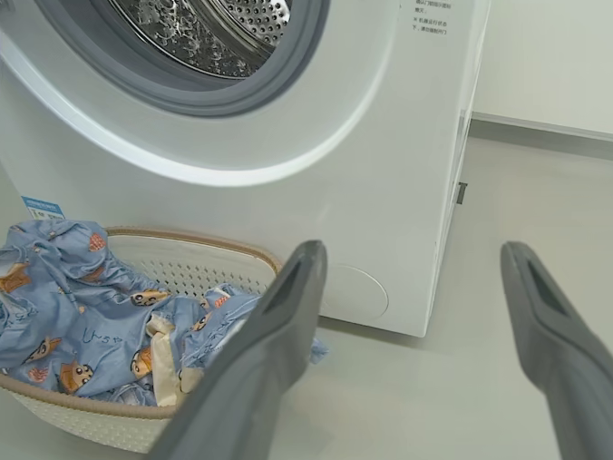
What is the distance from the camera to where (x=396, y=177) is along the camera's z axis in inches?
17.44

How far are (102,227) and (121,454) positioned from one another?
0.948 ft

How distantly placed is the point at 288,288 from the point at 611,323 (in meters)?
0.714

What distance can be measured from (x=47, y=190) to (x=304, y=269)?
65.9 centimetres

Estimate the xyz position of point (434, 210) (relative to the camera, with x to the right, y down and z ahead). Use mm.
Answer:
(132, -24, 449)

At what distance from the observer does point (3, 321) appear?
0.500 metres

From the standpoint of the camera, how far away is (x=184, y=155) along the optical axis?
55.0cm

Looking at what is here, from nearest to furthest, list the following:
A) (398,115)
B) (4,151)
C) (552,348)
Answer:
(552,348)
(398,115)
(4,151)

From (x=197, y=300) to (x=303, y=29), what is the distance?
38.4cm

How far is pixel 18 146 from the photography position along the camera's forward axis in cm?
62.3

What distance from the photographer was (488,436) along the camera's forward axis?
0.499 meters

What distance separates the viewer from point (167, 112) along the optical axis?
0.527m

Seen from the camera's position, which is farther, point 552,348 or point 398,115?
point 398,115

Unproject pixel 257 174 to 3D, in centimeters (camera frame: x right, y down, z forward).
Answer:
(-5.2, -6.4, 51.8)

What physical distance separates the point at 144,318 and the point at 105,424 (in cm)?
17.0

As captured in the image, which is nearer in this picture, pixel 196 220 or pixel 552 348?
pixel 552 348

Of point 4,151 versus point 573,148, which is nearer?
point 4,151

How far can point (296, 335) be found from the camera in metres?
0.085

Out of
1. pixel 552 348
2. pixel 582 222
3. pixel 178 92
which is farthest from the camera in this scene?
pixel 582 222

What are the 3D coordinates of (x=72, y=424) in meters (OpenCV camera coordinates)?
(-0.233, 0.195, 0.490)

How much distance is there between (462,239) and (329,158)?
0.434 meters

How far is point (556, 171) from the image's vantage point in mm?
965

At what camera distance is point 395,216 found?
18.55 inches
